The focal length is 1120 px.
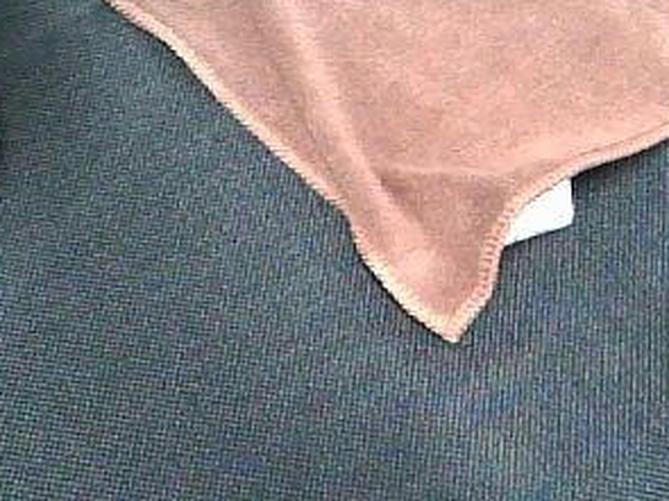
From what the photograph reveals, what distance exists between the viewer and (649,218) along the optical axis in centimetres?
37.8

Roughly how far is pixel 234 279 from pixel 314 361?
0.040 m

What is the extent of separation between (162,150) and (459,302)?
121 millimetres

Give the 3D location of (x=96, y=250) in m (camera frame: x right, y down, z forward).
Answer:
(-0.081, 0.000, 0.383)

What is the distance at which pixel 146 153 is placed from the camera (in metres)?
0.401

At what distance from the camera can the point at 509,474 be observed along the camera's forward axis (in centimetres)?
34.0

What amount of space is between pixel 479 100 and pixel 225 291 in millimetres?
114

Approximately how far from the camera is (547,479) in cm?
33.9

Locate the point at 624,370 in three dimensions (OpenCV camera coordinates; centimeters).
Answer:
(9.3, 3.8, 35.4)

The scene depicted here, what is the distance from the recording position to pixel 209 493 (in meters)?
0.342

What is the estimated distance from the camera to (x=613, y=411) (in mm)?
348

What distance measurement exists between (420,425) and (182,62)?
0.165 meters

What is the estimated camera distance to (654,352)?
1.169 ft

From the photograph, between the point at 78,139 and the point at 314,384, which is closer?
the point at 314,384

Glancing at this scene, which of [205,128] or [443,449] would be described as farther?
[205,128]

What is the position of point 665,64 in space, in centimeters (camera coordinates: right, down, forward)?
(12.0, -6.7, 40.6)

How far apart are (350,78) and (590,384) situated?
0.142 m

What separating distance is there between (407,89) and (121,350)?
13.8 centimetres

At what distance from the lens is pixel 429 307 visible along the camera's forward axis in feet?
1.185

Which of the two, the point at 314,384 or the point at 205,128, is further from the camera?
the point at 205,128

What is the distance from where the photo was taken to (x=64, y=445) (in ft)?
1.153
